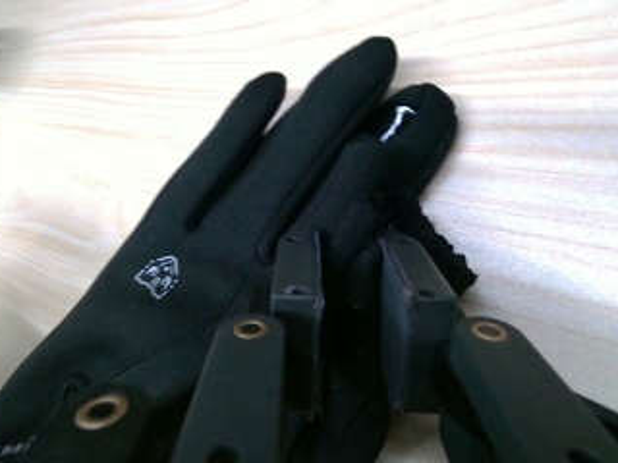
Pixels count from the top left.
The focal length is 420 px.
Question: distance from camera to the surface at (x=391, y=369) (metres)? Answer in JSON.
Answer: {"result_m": 0.080}

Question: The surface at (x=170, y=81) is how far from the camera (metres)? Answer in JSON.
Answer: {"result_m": 0.219}

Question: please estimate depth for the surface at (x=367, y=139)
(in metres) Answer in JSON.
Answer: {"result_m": 0.108}

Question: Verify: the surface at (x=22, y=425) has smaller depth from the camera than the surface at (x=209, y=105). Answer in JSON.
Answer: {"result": true}

